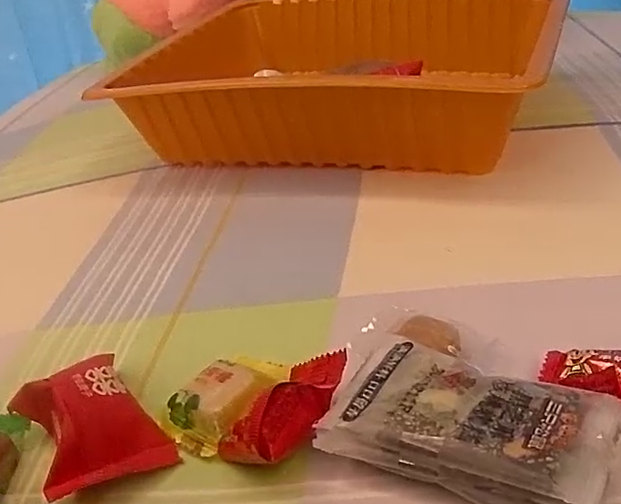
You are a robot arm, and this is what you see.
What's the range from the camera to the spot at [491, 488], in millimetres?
167 mm
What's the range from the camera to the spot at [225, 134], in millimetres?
403 mm
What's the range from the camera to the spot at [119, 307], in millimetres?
310 mm
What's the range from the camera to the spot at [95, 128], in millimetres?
564 mm
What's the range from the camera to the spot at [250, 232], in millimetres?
346 mm
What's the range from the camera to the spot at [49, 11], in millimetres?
1127 mm
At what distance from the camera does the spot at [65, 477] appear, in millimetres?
201 mm
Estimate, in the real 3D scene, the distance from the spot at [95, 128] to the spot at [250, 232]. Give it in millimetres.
286 mm
